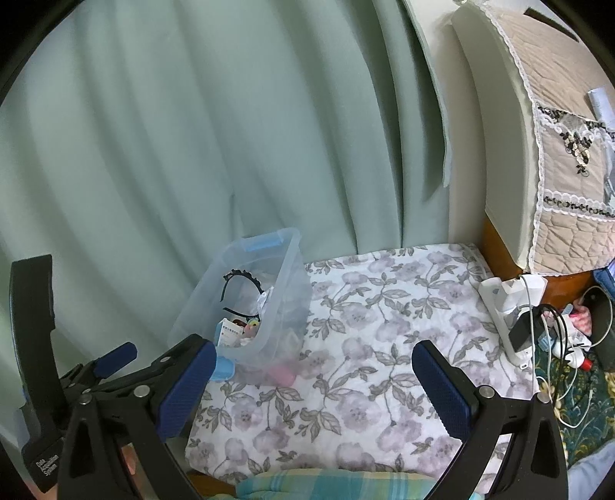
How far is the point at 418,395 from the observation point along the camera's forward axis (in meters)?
0.305

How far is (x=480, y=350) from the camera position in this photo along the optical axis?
1.024 ft

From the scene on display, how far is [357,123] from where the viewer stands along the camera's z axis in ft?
1.151

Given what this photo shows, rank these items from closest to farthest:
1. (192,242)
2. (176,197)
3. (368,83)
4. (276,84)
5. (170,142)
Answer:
(368,83)
(276,84)
(170,142)
(176,197)
(192,242)

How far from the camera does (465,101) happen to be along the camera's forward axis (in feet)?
0.942

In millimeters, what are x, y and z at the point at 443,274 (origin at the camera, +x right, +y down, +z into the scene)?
(295, 11, 470)

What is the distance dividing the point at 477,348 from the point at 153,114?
2.549 feet

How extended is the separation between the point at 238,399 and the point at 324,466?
0.713 ft

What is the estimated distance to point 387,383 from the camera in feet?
1.120

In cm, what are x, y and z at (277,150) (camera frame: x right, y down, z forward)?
(-6.8, -23.7, 42.2)

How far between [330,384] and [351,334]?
0.109 metres

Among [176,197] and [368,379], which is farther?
[176,197]

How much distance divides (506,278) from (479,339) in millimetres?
144

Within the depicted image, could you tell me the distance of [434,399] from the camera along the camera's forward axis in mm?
79

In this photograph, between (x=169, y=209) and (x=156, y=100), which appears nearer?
(x=156, y=100)

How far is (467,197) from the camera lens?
1.420ft

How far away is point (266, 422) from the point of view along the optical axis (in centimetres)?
34.7
